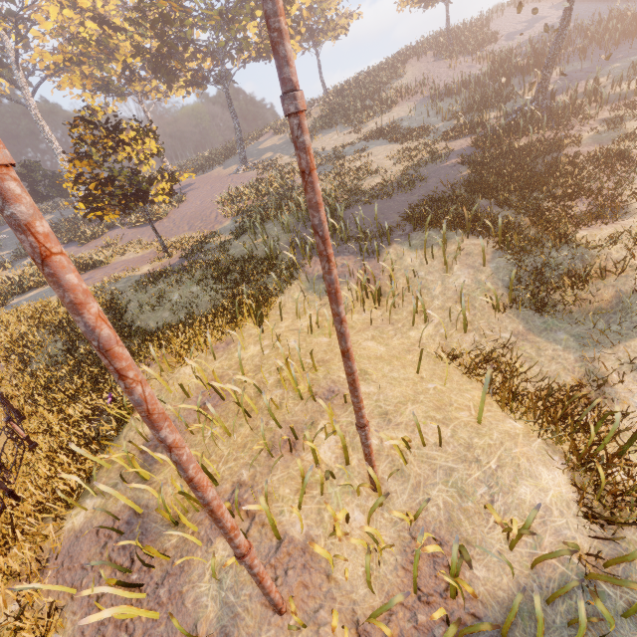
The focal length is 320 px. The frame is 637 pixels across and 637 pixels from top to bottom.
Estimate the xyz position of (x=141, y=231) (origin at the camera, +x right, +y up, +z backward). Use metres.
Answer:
(-13.68, 6.74, -24.66)

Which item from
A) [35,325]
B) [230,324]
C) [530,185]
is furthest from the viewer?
[35,325]

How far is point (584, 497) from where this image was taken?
14.7 ft

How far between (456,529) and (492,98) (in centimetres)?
2478

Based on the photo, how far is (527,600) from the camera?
3.92 meters

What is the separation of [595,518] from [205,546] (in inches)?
217

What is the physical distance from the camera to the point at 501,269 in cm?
967

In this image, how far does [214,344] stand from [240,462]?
4397 millimetres

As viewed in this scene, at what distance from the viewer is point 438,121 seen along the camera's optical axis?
22922mm

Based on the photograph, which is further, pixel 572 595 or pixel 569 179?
pixel 569 179

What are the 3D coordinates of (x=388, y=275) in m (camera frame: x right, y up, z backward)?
(2.27, 1.40, -10.31)

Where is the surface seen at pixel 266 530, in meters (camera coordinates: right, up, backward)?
(-0.80, -3.26, -4.90)

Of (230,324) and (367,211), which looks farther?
(367,211)

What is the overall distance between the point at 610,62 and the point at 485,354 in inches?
963

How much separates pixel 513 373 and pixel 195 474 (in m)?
7.14

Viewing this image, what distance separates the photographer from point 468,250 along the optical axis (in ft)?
34.8

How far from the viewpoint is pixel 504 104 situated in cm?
2022

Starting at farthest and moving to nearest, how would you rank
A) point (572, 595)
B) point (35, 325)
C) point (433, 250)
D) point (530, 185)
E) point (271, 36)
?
point (35, 325)
point (530, 185)
point (433, 250)
point (572, 595)
point (271, 36)

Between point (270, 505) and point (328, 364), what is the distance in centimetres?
337

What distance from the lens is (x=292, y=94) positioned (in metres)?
2.59

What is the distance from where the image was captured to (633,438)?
5.02 metres

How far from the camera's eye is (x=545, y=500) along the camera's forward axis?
4570 mm
